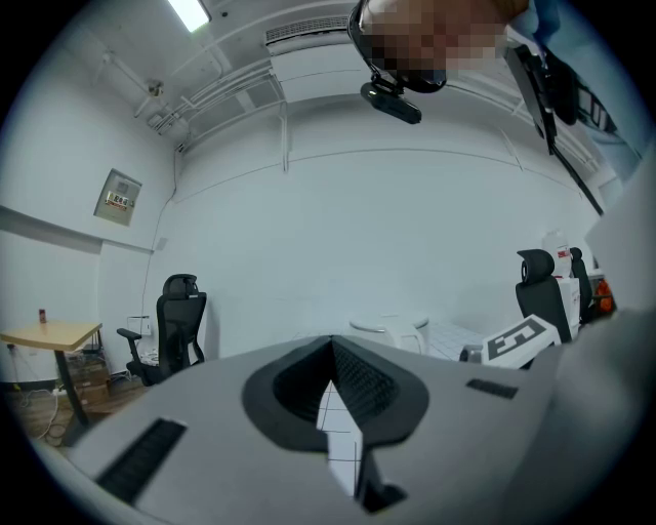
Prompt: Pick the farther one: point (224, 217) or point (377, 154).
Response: point (224, 217)

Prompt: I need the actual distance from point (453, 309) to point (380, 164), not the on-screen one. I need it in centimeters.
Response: 105.2 centimeters

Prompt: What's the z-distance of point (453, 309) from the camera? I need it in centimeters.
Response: 79.4 centimeters

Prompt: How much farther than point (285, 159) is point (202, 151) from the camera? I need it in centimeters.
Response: 16.5 centimeters

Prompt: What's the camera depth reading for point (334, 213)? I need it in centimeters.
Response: 93.8 centimeters

